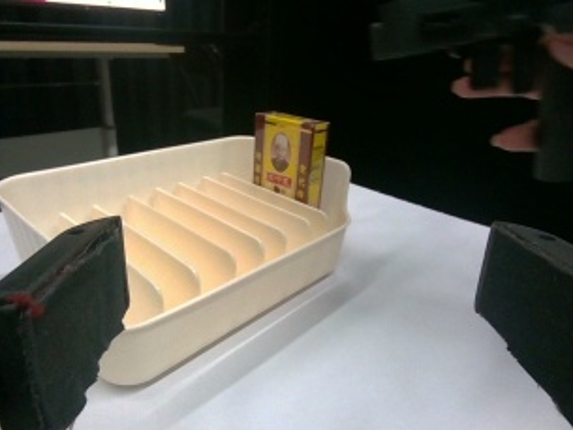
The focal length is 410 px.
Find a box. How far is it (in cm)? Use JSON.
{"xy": [290, 136], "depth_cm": 32.4}
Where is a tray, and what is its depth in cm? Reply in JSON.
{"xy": [233, 226], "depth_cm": 27.8}
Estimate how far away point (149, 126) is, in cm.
241.4
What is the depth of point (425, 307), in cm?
31.8
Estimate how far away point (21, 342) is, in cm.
5.9
